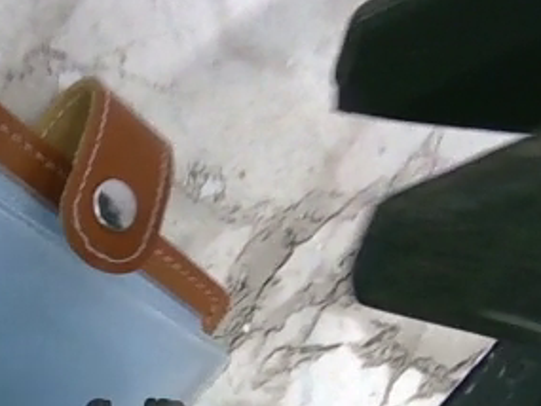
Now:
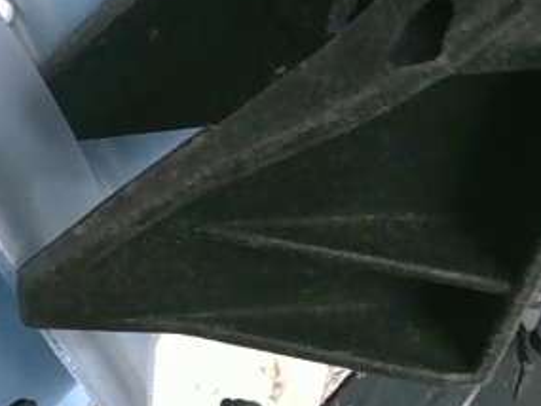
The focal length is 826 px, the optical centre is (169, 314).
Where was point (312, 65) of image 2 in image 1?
moved
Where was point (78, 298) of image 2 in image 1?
moved
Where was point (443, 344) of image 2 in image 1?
moved
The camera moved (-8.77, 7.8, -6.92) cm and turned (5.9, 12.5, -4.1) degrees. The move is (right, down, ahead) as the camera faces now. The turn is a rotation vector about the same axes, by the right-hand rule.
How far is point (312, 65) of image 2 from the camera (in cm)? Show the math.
Same point in image 1: it moved, so can't triangulate
Depth by eye ≈ 11.0 cm
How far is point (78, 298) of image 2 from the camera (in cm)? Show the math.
Same point in image 1: it moved, so can't triangulate
Depth by eye ≈ 13.8 cm
